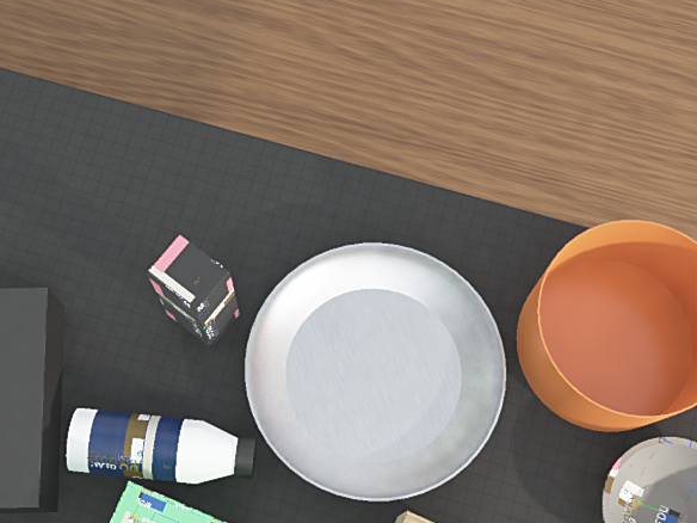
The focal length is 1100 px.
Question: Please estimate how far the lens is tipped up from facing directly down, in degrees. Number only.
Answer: 16

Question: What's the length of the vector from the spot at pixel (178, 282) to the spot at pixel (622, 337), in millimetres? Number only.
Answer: 350

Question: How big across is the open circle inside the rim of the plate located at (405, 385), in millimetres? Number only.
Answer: 190

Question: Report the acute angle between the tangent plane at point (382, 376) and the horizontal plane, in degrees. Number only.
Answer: 0

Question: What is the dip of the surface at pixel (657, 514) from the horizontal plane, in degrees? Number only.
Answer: 0

